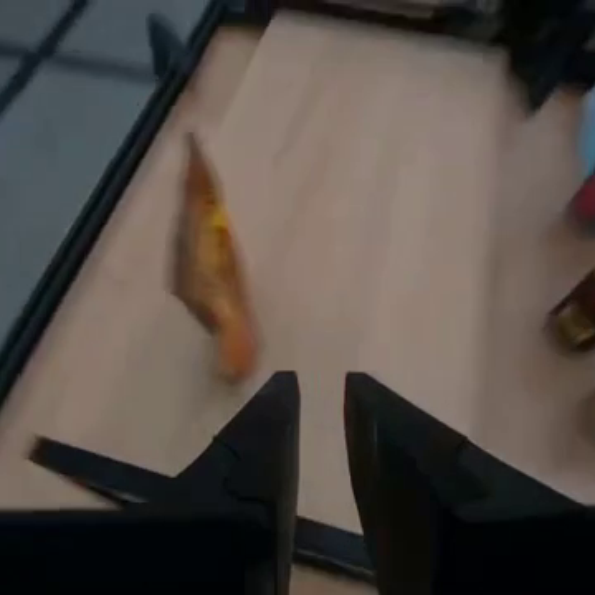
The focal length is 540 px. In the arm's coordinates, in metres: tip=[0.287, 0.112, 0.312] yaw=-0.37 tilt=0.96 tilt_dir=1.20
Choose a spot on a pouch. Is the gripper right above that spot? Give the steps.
Pouch: pixel (209, 266)
Spot straight below the gripper: (287, 591)
Gap right in the picture: about -0.040 m
Gap up in the picture: about 0.105 m
Picture right, in the arm's axes = (cos(yaw), sin(yaw)) = (cos(-0.37), sin(-0.37)) = (0.932, -0.362)
Picture up, in the arm's axes = (-sin(yaw), cos(yaw)) = (0.362, 0.932)
Move = gap right * picture right + gap up * picture up = -0.040 * (0.932, -0.362) + 0.105 * (0.362, 0.932) = (0.001, 0.112) m
New position = tip + move = (0.287, 0.112) + (0.001, 0.112) = (0.288, 0.224) m
Distance to move = sqrt(0.001^2 + 0.112^2) = 0.112 m
Lined up (within 0.02 m)? 0.112 >= 0.02, so no
